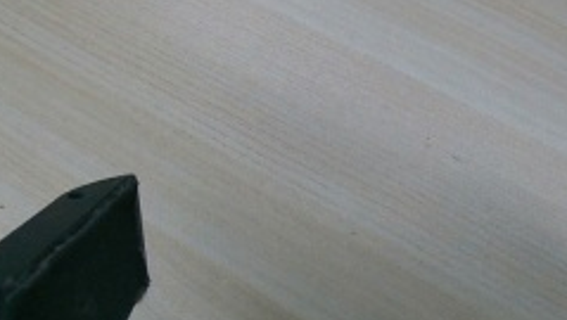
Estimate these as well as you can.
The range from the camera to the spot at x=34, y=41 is 18.2 centimeters.
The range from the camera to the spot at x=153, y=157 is 16.1 centimeters.
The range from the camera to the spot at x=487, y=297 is 13.5 centimeters.
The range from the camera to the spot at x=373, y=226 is 14.6 centimeters.
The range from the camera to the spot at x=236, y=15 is 17.8 centimeters.
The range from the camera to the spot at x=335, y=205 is 15.0 centimeters.
